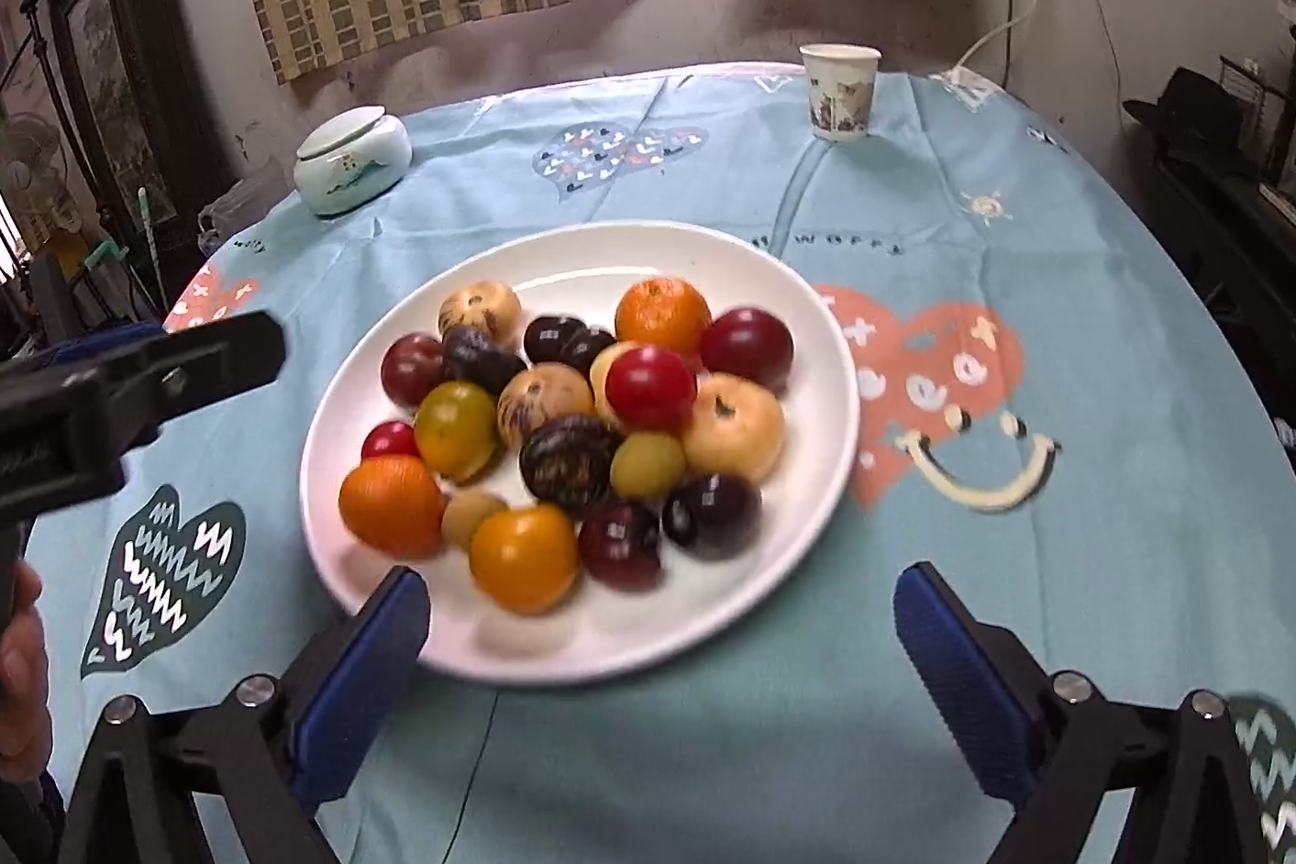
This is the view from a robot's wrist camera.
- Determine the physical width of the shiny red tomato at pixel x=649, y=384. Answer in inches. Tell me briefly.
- That'd be about 1.3 in.
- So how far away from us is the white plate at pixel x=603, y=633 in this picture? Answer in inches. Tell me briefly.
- It's 7.4 in away.
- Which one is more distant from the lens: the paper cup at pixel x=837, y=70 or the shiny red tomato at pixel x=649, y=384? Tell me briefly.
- The paper cup is farther.
